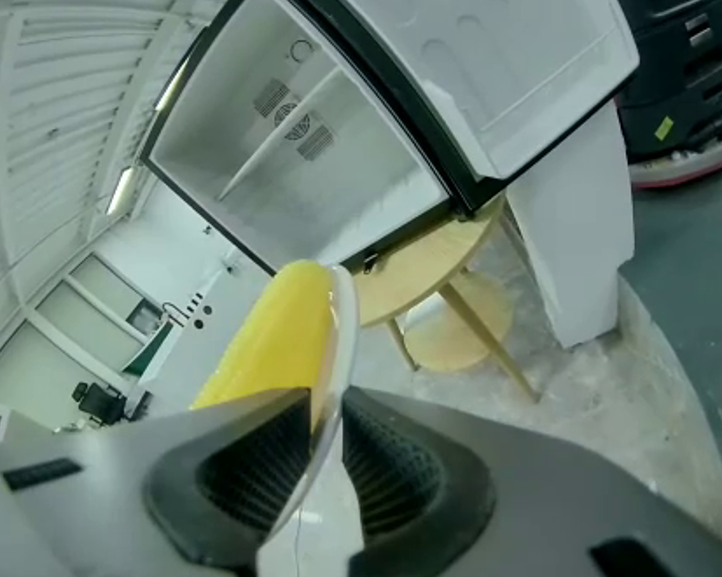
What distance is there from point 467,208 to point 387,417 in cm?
35.8

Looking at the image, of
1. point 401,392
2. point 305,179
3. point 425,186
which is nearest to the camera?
point 425,186

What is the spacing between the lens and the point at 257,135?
0.529 meters

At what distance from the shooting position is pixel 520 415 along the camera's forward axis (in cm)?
77.4

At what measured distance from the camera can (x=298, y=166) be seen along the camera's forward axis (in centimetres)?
58.0

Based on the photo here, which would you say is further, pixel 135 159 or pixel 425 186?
pixel 135 159

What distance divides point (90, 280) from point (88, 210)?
131.5 centimetres

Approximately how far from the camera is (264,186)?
603 millimetres

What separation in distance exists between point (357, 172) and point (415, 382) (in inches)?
35.06

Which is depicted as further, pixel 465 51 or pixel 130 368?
pixel 130 368

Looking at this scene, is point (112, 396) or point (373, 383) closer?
point (373, 383)

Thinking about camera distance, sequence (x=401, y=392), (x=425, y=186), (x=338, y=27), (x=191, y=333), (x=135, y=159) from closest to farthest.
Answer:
(x=338, y=27), (x=425, y=186), (x=401, y=392), (x=191, y=333), (x=135, y=159)

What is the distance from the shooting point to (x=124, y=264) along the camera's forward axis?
3.580 meters

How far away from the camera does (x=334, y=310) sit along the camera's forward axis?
12.9 cm

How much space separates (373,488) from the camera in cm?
9.3

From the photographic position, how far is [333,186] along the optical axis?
1.998 feet

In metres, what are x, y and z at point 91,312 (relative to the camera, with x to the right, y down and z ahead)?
(-4.455, 0.481, 3.115)

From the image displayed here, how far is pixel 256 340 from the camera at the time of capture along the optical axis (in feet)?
0.386

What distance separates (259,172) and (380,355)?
40.81 inches

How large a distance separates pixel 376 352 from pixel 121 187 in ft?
14.926

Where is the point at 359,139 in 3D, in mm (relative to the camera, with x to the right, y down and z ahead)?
(1, -325, 524)

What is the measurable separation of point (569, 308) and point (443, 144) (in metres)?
0.638

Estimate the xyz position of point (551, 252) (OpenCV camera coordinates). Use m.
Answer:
(0.433, -0.075, 0.536)
